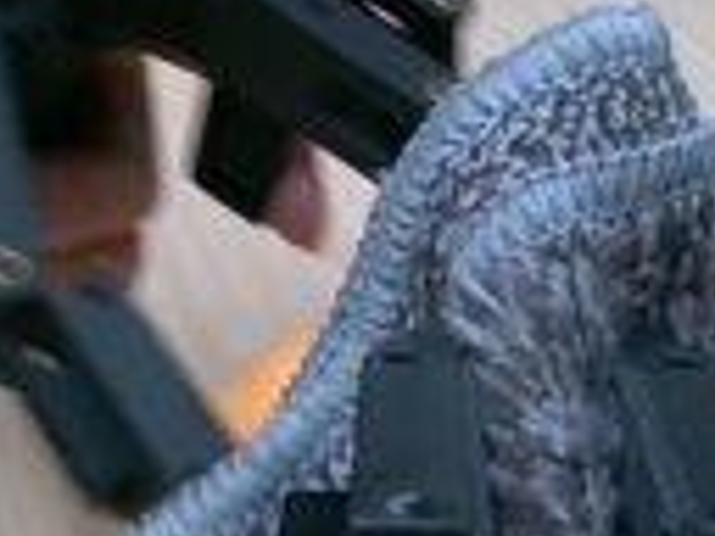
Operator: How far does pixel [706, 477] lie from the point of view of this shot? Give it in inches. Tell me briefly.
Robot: Depth: 3.0 inches.
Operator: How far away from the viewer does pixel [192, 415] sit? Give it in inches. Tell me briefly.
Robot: Roughly 5.5 inches.
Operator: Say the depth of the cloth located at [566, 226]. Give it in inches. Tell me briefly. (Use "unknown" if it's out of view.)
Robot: Approximately 3.4 inches.
